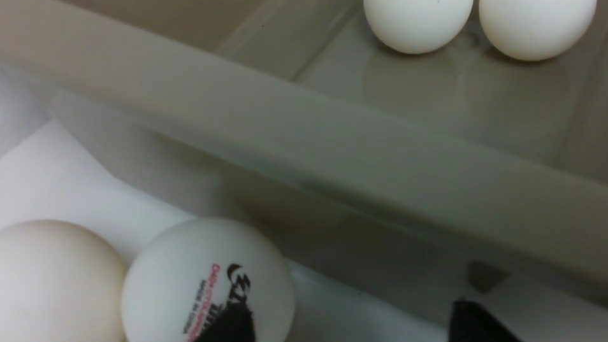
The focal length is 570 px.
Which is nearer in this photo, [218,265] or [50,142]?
[218,265]

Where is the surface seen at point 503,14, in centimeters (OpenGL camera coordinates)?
(7.2, 5.7, -20.9)

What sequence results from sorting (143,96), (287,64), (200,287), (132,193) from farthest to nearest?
1. (287,64)
2. (132,193)
3. (200,287)
4. (143,96)

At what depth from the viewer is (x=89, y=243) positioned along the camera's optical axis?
146 mm

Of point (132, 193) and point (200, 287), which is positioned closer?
point (200, 287)

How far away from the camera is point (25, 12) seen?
0.123 metres

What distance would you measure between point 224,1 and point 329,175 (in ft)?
0.598

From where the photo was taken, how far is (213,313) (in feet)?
0.404

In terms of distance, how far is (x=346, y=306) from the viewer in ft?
0.553

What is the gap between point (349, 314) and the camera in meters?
0.167

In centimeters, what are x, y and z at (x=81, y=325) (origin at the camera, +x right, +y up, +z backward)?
(-5.5, -3.8, -14.5)

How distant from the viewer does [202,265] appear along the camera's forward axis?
12.9 centimetres

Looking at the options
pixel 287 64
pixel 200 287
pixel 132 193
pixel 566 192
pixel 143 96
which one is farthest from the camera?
pixel 287 64

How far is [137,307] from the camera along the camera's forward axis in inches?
5.09

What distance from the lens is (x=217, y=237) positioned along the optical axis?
13.4cm

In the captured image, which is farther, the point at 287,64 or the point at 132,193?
the point at 287,64

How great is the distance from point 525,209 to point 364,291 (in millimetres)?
94

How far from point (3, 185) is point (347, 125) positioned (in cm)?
16.7

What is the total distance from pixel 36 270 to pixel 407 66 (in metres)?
0.162

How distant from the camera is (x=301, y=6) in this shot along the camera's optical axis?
10.98 inches

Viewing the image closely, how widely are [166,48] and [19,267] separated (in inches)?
2.78

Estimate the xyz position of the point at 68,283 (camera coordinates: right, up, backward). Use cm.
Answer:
(-5.7, -2.7, -14.2)

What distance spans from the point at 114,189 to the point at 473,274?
14.0cm
